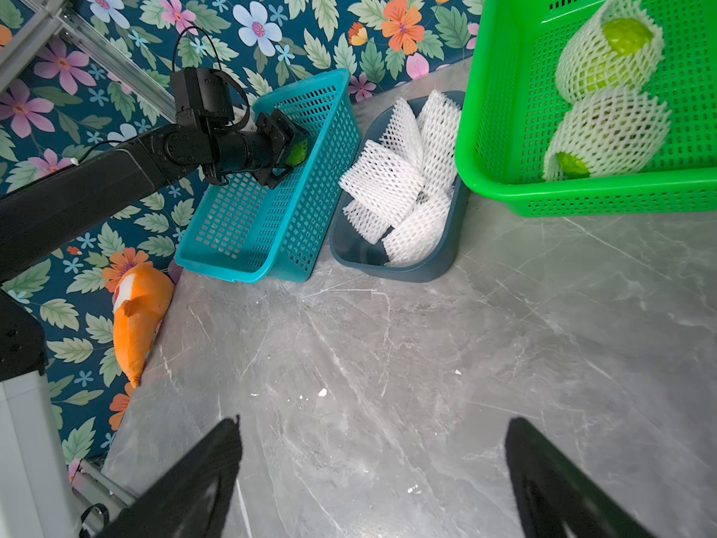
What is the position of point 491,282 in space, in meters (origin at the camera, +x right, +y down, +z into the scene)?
(0.149, 0.013, 0.335)

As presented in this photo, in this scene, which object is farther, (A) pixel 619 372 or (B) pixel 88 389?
(B) pixel 88 389

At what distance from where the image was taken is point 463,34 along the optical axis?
1.622 ft

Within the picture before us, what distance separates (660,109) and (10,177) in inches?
37.13

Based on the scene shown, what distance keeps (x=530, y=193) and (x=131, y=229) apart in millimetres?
821

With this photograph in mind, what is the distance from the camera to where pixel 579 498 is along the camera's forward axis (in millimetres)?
64

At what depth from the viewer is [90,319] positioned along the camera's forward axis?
656 millimetres

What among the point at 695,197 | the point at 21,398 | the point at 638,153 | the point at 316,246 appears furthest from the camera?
the point at 316,246

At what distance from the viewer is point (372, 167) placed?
406mm

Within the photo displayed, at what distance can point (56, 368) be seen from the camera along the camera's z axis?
2.011 ft

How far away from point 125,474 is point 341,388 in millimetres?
481

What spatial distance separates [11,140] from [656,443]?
0.978 meters

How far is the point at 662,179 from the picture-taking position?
20.7cm

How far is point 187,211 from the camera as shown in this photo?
827 millimetres

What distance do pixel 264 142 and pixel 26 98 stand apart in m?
0.488

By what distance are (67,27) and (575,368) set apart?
0.993 m

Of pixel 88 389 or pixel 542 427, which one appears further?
pixel 88 389

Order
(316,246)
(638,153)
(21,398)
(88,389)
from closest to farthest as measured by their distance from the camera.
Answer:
(638,153), (21,398), (316,246), (88,389)

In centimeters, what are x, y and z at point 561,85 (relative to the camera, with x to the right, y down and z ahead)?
(23.6, -20.0, 34.2)

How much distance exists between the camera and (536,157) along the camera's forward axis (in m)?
0.354

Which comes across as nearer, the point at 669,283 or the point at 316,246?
the point at 669,283

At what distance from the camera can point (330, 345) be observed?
0.421 m

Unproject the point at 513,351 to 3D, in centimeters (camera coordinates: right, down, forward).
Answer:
(15.5, 7.7, 30.0)
